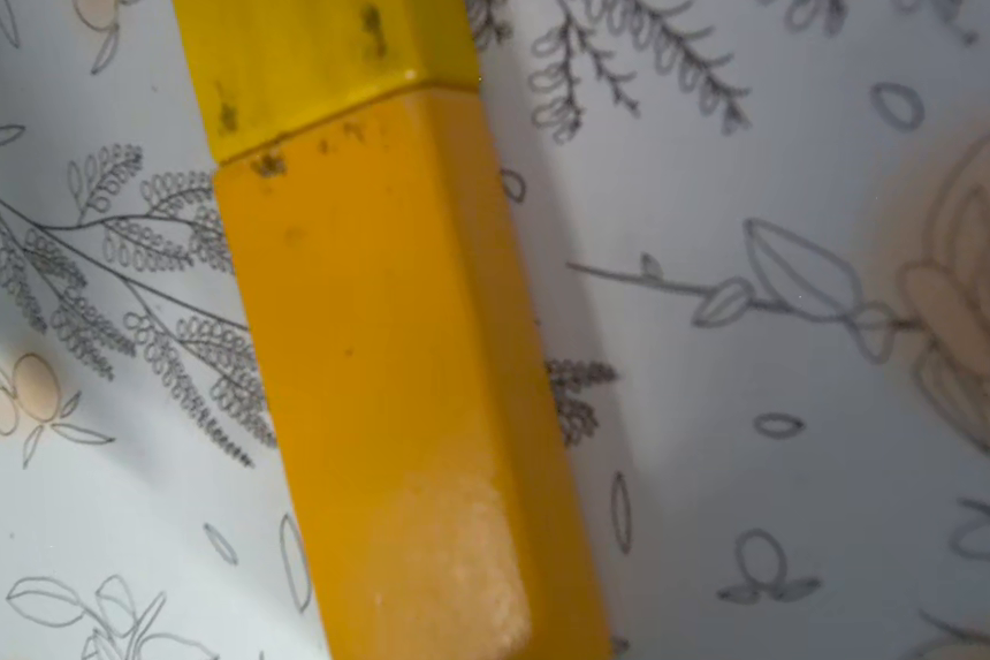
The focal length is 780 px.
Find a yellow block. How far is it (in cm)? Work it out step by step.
Position in the image: (366, 211)
Opposite edges: (284, 457), (548, 391)
Size in pixels = √((548 - 284)² + (457 - 391)²) = 272 px
Real size ≈ 3.1 cm
Distance = focal length × real size / size in pixels = 780 × 3.1 / 272 = 8.9 cm
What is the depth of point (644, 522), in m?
0.086
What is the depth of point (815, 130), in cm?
7.4
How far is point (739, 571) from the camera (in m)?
0.082
